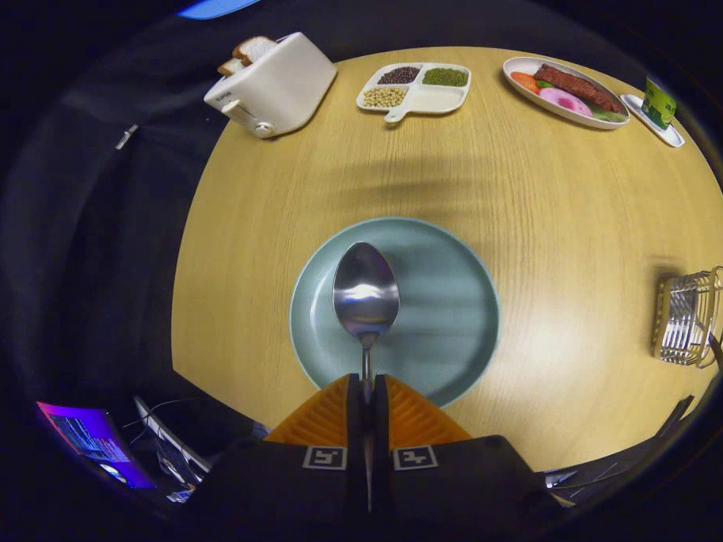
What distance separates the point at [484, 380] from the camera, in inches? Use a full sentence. The camera sees the point at [484, 380] at a depth of 8.1 inches.
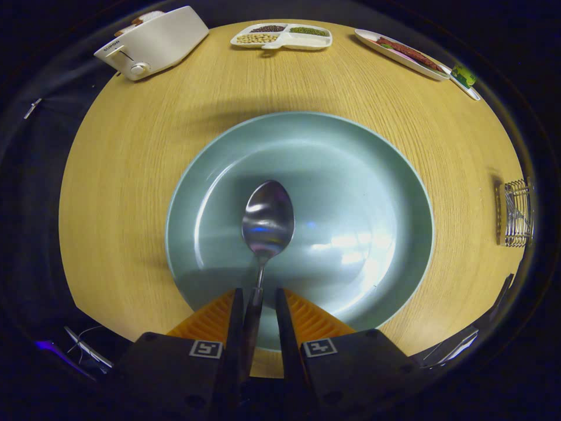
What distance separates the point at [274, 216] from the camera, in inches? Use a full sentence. The camera sees the point at [274, 216] at a depth of 5.4 inches.
